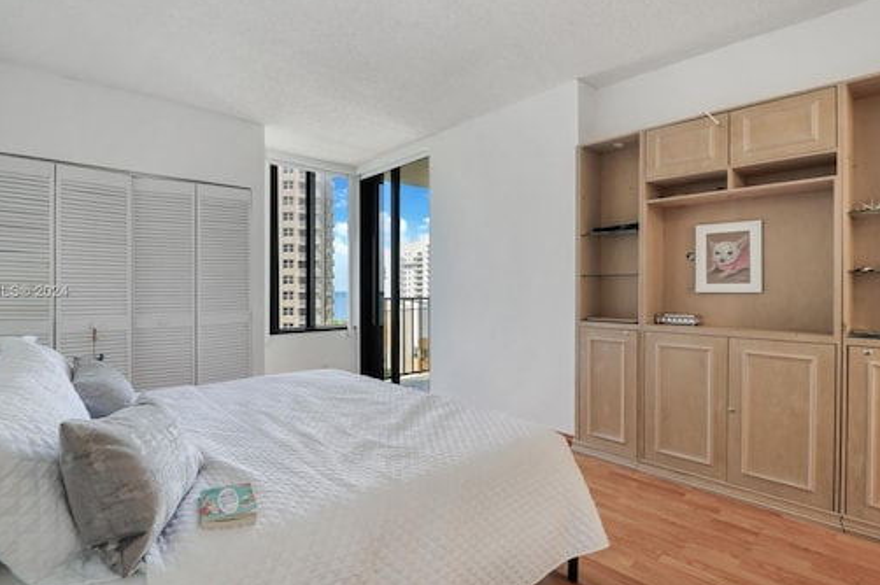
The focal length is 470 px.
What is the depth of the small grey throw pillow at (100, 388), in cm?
186.2
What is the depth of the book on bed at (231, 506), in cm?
120.4
